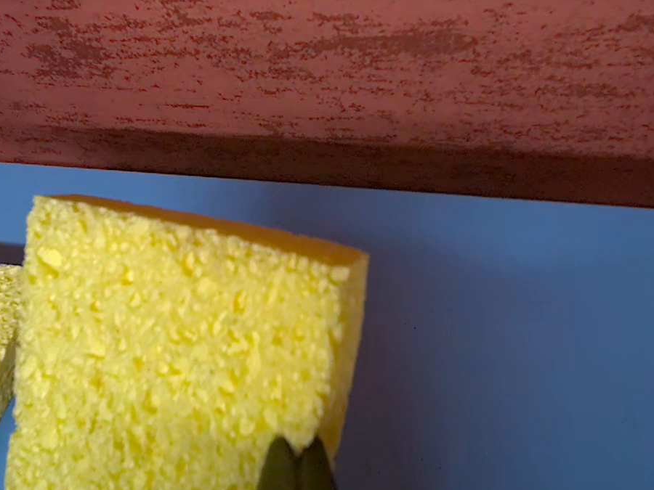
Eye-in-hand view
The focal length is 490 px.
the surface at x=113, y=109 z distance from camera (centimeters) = 37.2
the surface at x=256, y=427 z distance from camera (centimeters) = 9.2
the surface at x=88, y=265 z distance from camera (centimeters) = 9.8
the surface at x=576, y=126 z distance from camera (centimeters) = 32.9
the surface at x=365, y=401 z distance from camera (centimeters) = 16.2
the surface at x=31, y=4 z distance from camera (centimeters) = 29.9
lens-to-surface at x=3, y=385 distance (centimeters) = 16.4
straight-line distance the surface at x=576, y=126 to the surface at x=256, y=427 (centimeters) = 31.2
